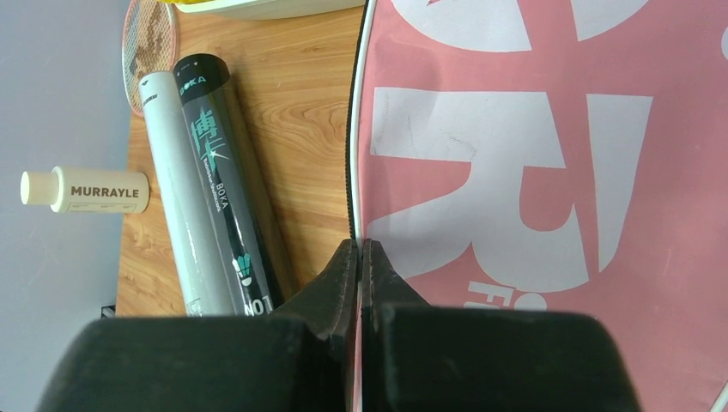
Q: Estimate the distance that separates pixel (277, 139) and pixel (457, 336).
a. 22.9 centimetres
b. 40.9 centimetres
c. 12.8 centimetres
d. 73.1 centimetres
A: b
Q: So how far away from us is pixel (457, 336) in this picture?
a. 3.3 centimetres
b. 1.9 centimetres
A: a
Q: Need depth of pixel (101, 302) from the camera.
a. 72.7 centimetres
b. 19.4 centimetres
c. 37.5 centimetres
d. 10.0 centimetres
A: a
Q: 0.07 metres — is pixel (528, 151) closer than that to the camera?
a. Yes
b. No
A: b
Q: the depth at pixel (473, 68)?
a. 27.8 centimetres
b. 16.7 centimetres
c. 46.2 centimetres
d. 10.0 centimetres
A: b
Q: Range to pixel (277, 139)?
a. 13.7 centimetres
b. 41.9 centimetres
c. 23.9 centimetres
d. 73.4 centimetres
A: b
